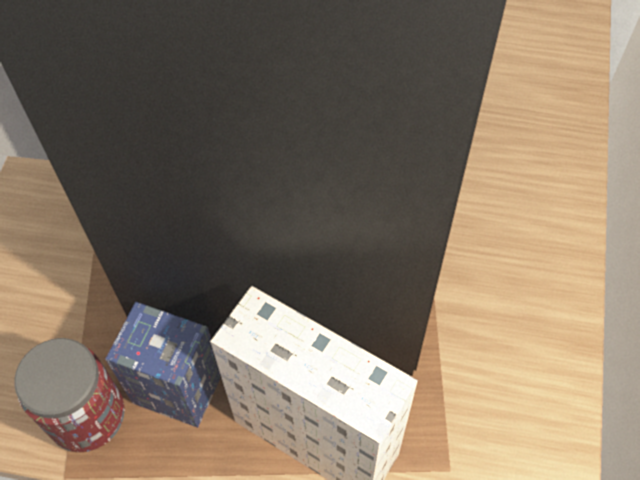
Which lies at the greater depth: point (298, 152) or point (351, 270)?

point (351, 270)

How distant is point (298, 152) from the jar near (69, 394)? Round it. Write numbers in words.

thirty-five centimetres

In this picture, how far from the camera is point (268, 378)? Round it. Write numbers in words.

sixty-eight centimetres

